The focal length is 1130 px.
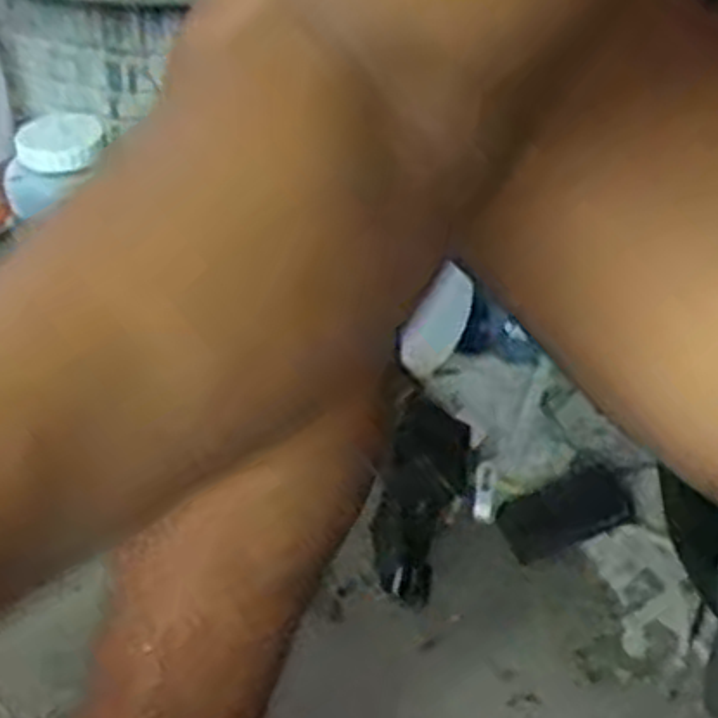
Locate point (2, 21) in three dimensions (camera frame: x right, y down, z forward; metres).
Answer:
(-0.304, -0.287, 0.965)

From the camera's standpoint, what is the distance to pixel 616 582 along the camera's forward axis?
71.9 centimetres

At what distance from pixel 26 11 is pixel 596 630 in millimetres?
670

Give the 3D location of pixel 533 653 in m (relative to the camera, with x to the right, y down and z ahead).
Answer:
(0.105, 0.178, 0.678)

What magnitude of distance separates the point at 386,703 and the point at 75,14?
0.615 m

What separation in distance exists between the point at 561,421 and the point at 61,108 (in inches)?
20.70

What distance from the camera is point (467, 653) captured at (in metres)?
0.677

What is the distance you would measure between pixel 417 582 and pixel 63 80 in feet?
1.852

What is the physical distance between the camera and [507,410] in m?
0.835

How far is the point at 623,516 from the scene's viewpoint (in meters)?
0.757

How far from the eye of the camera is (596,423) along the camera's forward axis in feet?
2.761

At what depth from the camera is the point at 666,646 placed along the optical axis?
0.678 metres

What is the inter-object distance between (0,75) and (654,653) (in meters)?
0.703

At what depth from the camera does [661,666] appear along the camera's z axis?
0.665m

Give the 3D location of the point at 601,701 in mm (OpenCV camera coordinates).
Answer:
(140, 198, 650)

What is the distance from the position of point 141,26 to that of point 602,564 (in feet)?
1.850

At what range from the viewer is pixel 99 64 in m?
0.975

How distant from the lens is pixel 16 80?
98.7 cm
